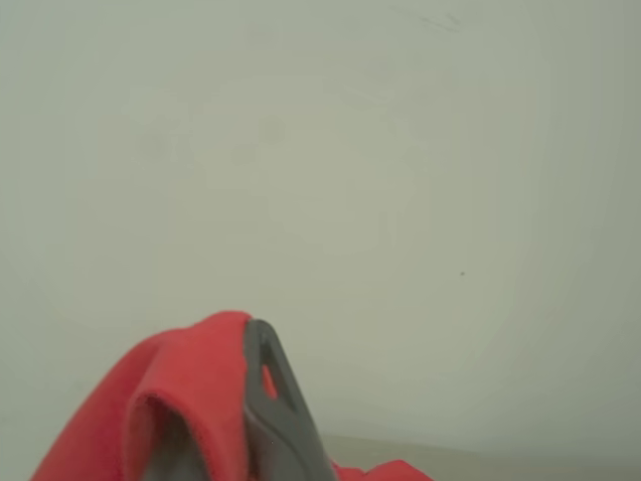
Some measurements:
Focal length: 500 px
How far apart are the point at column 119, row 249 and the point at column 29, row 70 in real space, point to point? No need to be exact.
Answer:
9 inches
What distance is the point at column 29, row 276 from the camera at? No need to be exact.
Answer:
23 inches
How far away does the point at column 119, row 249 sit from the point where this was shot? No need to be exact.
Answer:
24 inches
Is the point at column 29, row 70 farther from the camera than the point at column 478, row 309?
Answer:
No
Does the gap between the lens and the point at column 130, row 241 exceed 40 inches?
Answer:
No
